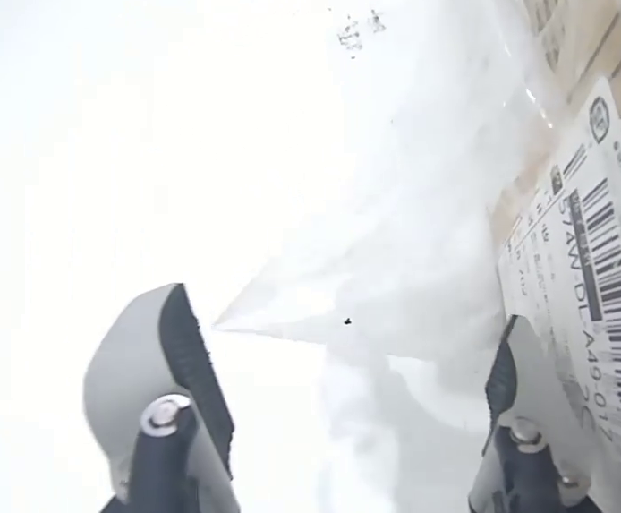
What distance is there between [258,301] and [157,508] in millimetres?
155

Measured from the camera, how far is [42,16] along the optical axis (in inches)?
11.59

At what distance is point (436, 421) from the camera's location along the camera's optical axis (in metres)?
0.186

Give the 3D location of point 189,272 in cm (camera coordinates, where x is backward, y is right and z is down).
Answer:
(-23.5, -6.4, 0.9)

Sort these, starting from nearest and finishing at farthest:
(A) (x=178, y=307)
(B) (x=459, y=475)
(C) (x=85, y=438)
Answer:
1. (A) (x=178, y=307)
2. (B) (x=459, y=475)
3. (C) (x=85, y=438)

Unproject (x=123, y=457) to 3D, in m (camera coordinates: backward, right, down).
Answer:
(-0.083, -0.038, 0.040)

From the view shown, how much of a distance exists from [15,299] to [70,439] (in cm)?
9.0

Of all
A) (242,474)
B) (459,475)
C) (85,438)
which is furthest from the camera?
(85,438)

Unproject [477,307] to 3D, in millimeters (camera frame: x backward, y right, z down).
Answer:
(-190, 77, 23)

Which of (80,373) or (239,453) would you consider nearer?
(239,453)

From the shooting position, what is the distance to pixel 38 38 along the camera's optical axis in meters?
0.292

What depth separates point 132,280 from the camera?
24.4cm

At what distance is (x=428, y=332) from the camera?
0.194m

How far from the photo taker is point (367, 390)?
19.7 cm

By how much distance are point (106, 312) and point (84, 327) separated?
0.67 inches

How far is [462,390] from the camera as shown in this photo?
18.5 cm

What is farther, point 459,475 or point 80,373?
point 80,373

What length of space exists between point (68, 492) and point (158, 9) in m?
0.281

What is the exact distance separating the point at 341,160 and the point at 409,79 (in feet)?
0.169

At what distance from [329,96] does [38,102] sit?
184 mm

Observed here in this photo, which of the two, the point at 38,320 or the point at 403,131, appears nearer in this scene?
the point at 403,131

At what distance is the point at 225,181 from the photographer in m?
0.237

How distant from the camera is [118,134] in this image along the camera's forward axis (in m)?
0.262
